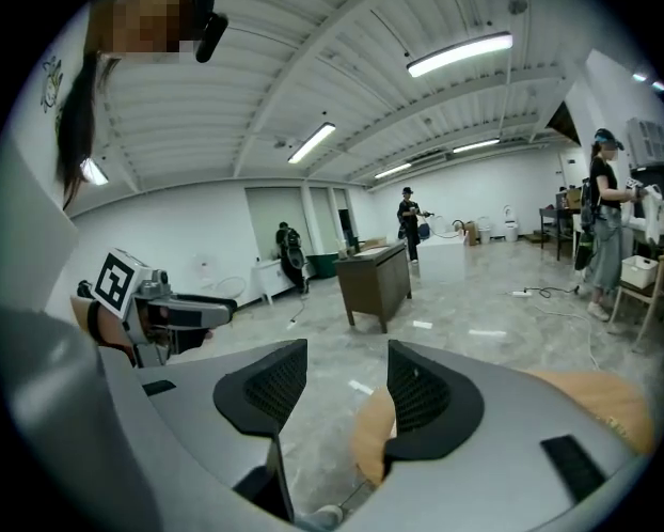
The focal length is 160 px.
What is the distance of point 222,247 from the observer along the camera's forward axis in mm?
2898

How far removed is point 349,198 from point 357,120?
9.590 feet

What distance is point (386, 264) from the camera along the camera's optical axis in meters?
1.449

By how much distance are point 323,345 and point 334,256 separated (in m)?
2.638

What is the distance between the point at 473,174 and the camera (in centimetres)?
331.2

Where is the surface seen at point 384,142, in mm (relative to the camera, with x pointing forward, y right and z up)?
(3051, 1180, 2866)

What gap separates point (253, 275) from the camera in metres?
3.299

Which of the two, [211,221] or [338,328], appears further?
[211,221]

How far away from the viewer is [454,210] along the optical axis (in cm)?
406.4

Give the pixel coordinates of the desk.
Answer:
(370, 441)

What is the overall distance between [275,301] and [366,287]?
2335 mm

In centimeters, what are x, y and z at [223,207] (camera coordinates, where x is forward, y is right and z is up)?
(290.2, -224.6, 118.0)

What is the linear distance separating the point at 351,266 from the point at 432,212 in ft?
15.522

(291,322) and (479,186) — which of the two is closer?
(291,322)

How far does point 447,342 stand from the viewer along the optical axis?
41.85 inches

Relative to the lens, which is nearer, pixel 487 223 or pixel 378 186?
pixel 487 223

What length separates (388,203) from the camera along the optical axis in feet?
18.087

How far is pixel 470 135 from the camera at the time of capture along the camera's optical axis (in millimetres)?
2194
